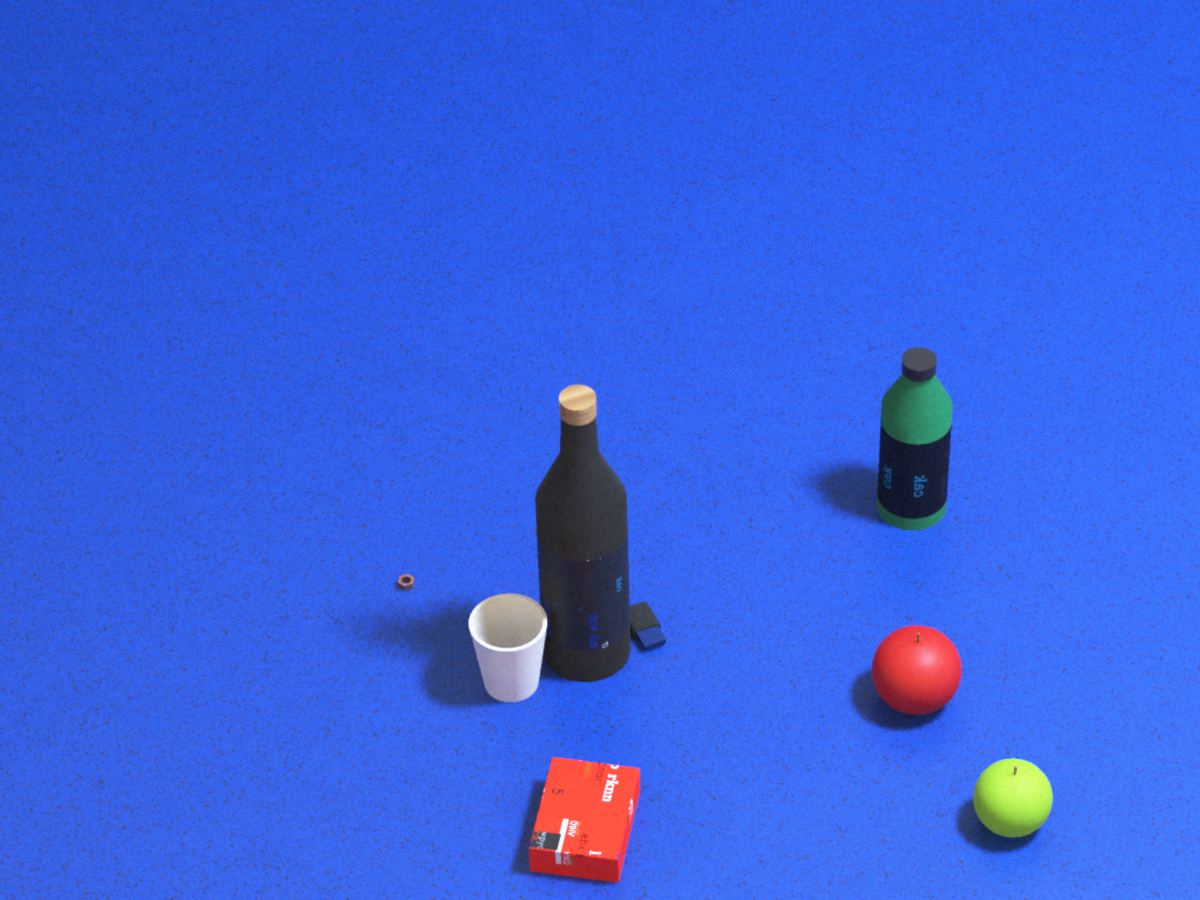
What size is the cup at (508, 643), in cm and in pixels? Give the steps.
Physical size ≈ 9.1 cm
Opposite edges: (508, 594), (508, 701)
Size in the image = 701 - 594 = 107 px
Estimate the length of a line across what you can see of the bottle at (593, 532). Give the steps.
Physical size ≈ 7.4 cm
Opposite edges: (537, 535), (627, 531)
Size in the image = √((627 - 537)² + (535 - 531)²) = 90 px
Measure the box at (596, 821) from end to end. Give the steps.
Physical size ≈ 7.8 cm
Opposite edges: (539, 808), (630, 830)
Size in the image = √((630 - 539)² + (830 - 808)²) = 94 px
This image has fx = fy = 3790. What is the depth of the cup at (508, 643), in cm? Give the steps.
Depth = focal length · physical size / size in the image = 3790 · 9.1 / 107 = 322.3 cm
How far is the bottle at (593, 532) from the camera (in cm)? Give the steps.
Depth = focal length · physical size / size in the image = 3790 · 7.4 / 90 = 311.6 cm
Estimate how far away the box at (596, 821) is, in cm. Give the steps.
Depth = focal length · physical size / size in the image = 3790 · 7.8 / 94 = 314.5 cm
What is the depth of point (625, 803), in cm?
309.7
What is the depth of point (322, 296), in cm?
358.6
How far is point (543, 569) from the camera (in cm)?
316.2
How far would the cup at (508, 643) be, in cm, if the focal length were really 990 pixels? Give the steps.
Depth = focal length · physical size / size in the image = 990 · 9.1 / 107 = 84.2 cm
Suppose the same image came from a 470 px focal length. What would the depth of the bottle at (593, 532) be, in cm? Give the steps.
Depth = focal length · physical size / size in the image = 470 · 7.4 / 90 = 38.6 cm
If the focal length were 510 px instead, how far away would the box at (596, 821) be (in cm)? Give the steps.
Depth = focal length · physical size / size in the image = 510 · 7.8 / 94 = 42.3 cm
